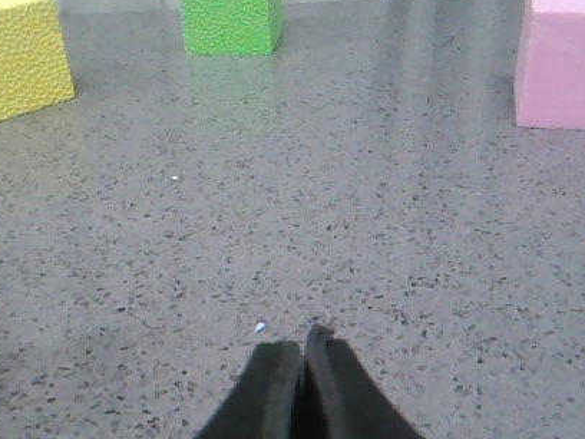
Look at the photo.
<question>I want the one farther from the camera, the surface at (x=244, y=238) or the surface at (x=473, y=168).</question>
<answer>The farther one is the surface at (x=473, y=168).</answer>
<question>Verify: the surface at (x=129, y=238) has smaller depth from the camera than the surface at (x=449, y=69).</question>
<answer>yes</answer>
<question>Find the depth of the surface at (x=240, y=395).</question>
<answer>9.7 cm or so.</answer>
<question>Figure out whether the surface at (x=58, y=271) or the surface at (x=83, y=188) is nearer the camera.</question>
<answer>The surface at (x=58, y=271), I think.</answer>
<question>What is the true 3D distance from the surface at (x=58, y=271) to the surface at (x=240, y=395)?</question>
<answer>Looks like 18.9 cm.</answer>
